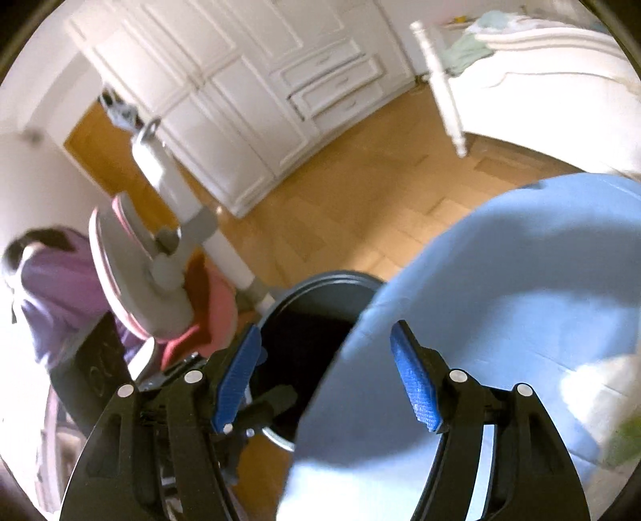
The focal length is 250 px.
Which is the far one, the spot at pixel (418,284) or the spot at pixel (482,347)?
spot at pixel (418,284)
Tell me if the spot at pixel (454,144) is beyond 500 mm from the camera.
yep
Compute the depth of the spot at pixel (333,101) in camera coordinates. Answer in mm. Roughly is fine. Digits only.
1662
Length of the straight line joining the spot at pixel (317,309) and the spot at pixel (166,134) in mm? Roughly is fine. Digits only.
1638
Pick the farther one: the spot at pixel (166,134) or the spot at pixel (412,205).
spot at pixel (166,134)
